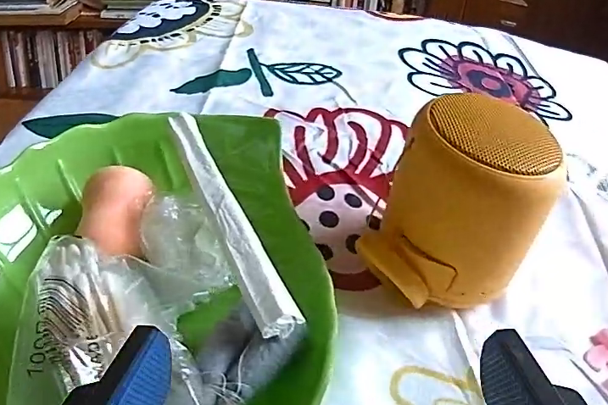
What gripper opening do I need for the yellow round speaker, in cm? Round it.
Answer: 7 centimeters
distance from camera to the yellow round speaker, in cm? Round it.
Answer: 19 centimeters
